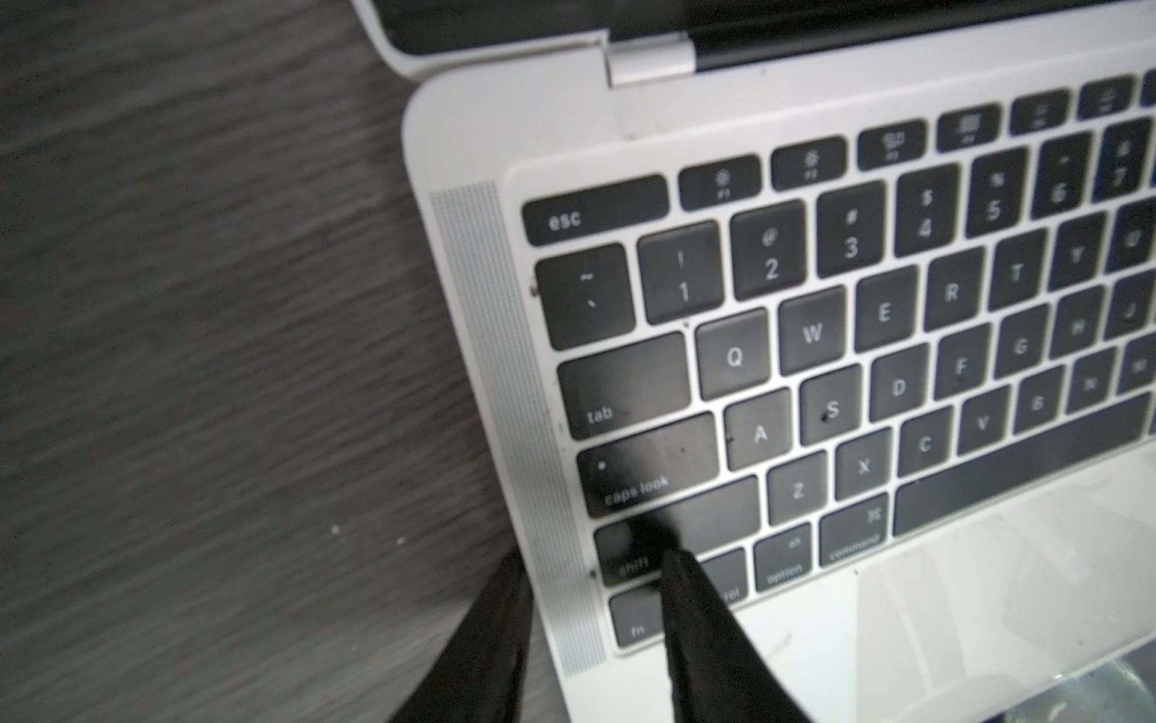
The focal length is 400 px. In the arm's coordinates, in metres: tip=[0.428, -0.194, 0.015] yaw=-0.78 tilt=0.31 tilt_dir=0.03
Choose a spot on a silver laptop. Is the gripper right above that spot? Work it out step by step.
Silver laptop: at (789, 229)
Spot straight below the gripper: (589, 576)
Offset right in the image ≈ 0.037 m
Offset up in the image ≈ 0.073 m
Image right, in the arm's axes = (cos(yaw), sin(yaw)) = (cos(-0.78), sin(-0.78)) = (0.711, -0.703)
Image up, in the arm's axes = (-sin(yaw), cos(yaw)) = (0.703, 0.711)
Move = offset right × image right + offset up × image up = 0.037 × (0.711, -0.703) + 0.073 × (0.703, 0.711) = (0.078, 0.026) m
Goal = tip + move = (0.428, -0.194) + (0.078, 0.026) = (0.506, -0.168) m
Length of the move = √(0.078² + 0.026²) = 0.082 m
Lined up (within 0.02 m)? 0.082 ≥ 0.02, so no
